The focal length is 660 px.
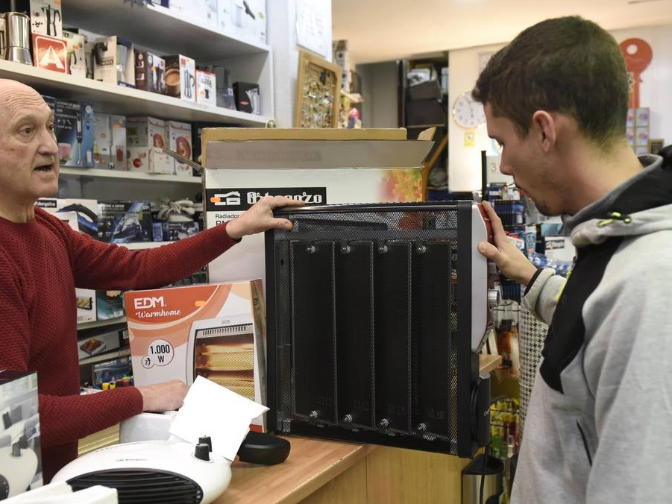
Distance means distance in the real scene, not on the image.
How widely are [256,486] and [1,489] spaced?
45 centimetres

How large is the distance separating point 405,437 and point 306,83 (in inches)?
92.6

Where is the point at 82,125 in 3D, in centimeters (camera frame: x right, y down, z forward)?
(-109, -54, 281)

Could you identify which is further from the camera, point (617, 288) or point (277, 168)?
point (277, 168)

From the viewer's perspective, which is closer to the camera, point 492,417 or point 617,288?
point 617,288

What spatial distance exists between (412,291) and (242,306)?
16.4 inches

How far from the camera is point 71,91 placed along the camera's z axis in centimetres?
276

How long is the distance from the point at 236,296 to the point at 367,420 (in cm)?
41

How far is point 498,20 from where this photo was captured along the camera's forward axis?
6801mm

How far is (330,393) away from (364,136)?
26.1 inches

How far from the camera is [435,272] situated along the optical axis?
1.26 meters

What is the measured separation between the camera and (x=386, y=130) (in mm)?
1701

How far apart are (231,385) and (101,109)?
2.09 meters

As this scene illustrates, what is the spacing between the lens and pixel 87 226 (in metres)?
2.71

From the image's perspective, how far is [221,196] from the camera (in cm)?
170

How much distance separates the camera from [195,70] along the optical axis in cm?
324

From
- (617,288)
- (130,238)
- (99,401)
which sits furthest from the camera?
(130,238)

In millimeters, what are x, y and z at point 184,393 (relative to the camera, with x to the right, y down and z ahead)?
(-302, 282, 1289)

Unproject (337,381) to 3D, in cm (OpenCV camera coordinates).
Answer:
(0, 27, 138)

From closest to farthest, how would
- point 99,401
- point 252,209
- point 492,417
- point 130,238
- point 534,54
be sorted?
point 534,54 < point 99,401 < point 252,209 < point 492,417 < point 130,238

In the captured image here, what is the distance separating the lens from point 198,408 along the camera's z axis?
1172mm

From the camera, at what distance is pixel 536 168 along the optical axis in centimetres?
104

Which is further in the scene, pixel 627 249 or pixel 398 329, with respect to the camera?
pixel 398 329
